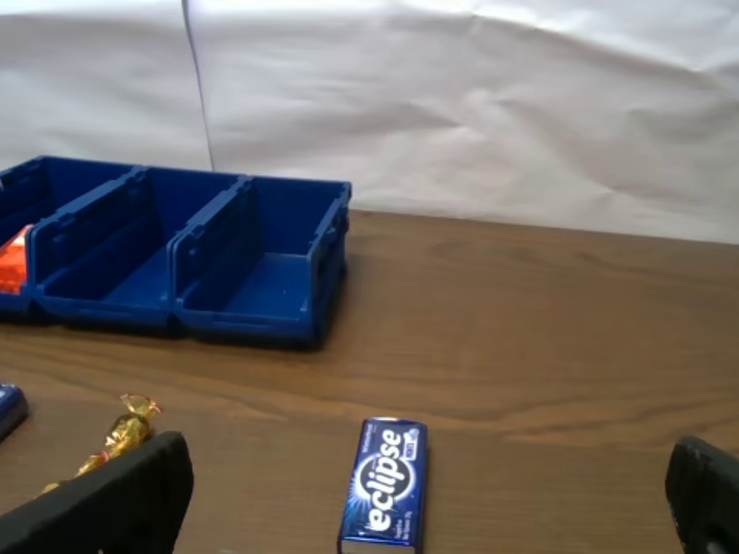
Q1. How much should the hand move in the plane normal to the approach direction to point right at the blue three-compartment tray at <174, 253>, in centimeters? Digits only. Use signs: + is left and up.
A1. 18.2, -7.3

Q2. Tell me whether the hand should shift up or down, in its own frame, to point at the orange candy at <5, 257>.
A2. down

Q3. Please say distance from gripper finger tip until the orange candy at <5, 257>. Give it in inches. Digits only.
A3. 17.2

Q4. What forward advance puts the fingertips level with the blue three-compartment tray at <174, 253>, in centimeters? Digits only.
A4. 23.7

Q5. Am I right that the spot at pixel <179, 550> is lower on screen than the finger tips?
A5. yes

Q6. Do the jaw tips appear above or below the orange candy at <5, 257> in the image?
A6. below

